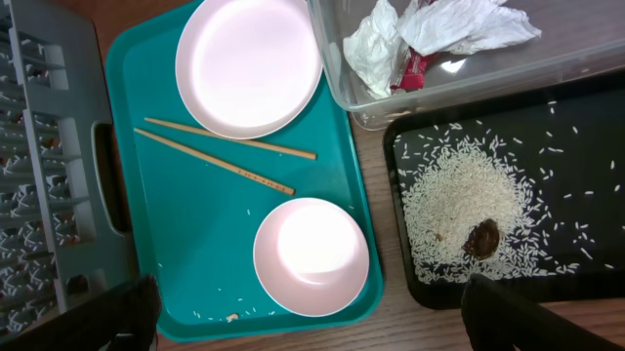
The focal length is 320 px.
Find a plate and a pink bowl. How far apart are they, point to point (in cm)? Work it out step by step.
Plate: at (248, 59), depth: about 38.0 cm
Pink bowl: at (311, 253), depth: about 35.5 cm
Difference across the image: about 23.8 cm
Depth difference = 38.0 - 35.5 = 2.5 cm
Total distance = sqrt(difference across the image^2 + depth difference^2) = sqrt(23.8^2 + 2.5^2) = 23.9 cm
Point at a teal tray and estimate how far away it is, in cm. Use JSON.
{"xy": [191, 199], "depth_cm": 40.4}
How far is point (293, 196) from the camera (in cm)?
36.9
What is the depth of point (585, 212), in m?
0.295
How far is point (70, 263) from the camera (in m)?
0.345
